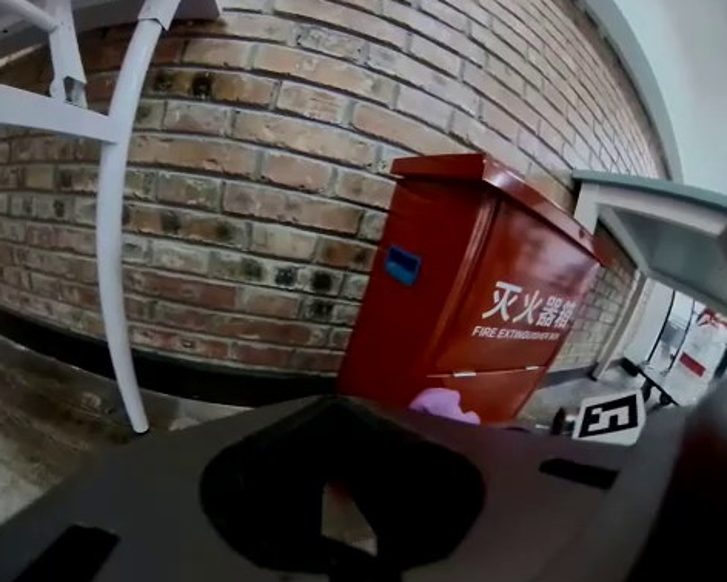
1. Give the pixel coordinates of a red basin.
can't see any red basin
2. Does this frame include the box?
yep
